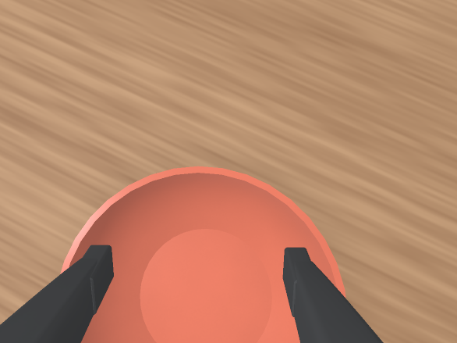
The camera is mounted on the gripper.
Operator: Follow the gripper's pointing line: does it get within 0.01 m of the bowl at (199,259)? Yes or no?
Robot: No
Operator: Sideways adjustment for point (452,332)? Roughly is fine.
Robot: It's 13 cm right.
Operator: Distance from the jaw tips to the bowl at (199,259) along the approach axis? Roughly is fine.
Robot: 4 cm from the fingertips.
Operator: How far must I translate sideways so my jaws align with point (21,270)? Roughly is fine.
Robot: Maybe 10 cm left.
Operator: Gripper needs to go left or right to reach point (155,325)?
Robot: Left, judging by the image.
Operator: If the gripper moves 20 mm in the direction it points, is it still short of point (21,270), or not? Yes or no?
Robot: Yes
